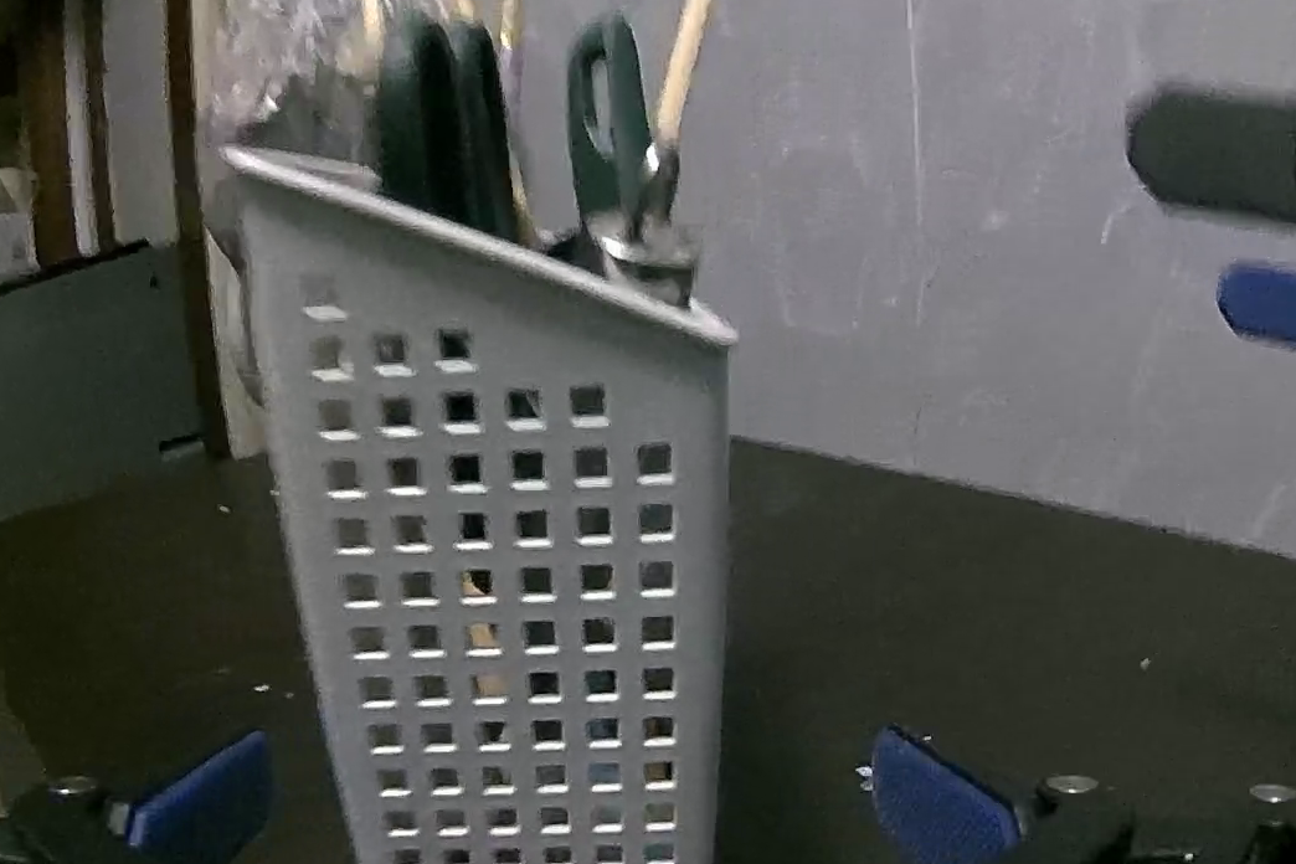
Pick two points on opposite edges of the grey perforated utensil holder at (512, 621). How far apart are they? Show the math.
Actual span ≈ 7.3 cm
Opposite edges: (295, 587), (726, 524)
Span in the image = √((726 − 295)² + (587 − 524)²) = 436 px
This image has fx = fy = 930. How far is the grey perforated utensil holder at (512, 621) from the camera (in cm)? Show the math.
Depth = focal length × actual span ÷ span in the image = 930 × 7.3 ÷ 436 = 15.6 cm
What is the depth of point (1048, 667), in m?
0.32
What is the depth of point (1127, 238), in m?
0.41
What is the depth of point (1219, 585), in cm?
36.7
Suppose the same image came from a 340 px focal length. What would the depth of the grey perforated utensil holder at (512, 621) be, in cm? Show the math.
Depth = focal length × actual span ÷ span in the image = 340 × 7.3 ÷ 436 = 5.7 cm
